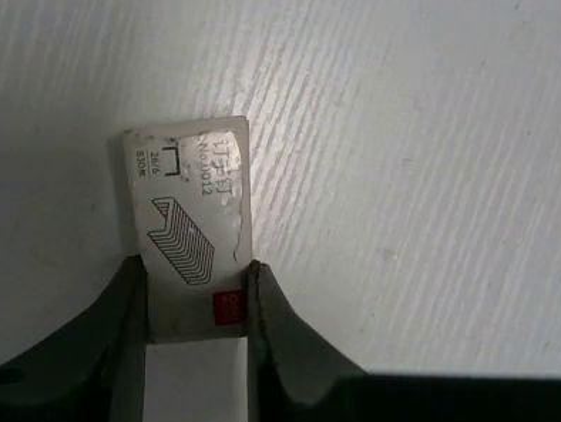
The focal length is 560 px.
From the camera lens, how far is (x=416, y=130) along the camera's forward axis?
6.52 inches

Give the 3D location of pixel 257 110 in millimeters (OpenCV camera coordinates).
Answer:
(-7, -28, 154)

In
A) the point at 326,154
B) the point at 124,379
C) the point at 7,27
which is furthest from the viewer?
the point at 326,154

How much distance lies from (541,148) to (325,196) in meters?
0.069

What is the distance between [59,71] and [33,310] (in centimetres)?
6.4

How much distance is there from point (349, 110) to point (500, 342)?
0.088 metres

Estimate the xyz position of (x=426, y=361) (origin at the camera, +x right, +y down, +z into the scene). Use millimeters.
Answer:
(44, 46, 176)

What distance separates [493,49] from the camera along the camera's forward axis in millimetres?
168

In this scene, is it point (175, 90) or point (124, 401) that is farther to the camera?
point (175, 90)

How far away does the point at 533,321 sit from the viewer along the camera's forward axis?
0.183m

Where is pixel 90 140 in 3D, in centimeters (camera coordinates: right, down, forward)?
(-5.0, -1.9, 14.3)

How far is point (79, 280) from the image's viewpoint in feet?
0.480

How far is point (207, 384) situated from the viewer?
0.160m

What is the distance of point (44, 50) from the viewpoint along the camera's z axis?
0.453 feet

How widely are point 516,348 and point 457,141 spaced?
6.9 cm

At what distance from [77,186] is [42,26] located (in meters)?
0.042

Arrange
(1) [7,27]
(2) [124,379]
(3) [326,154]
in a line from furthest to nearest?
(3) [326,154], (1) [7,27], (2) [124,379]

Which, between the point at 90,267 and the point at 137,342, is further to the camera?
the point at 90,267

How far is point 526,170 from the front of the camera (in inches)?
6.93

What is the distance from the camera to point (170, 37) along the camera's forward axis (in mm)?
146

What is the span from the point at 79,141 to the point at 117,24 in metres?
0.032

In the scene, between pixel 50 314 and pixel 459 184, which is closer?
pixel 50 314

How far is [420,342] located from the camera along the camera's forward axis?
175 millimetres
